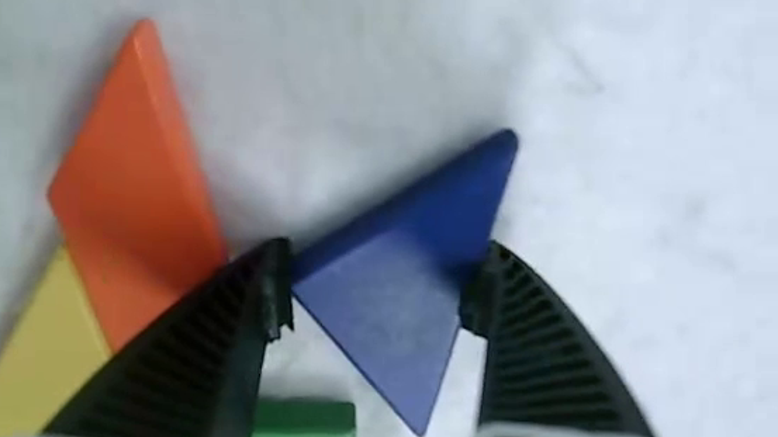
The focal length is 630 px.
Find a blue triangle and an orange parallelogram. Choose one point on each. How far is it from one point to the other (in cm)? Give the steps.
Blue triangle: at (379, 283), depth ≈ 11.3 cm
Orange parallelogram: at (128, 196), depth ≈ 10.5 cm
Gap in the image plane ≈ 4.5 cm
Depth gap = 11.3 − 10.5 = 0.8 cm
Straight-line distance = √(gap in the image plane² + depth gap²) = √(4.5² + 0.8²) = 4.6 cm
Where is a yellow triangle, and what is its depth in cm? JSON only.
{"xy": [56, 347], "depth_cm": 12.0}
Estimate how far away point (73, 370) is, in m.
0.123
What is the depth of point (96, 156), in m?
0.102
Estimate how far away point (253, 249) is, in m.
0.112
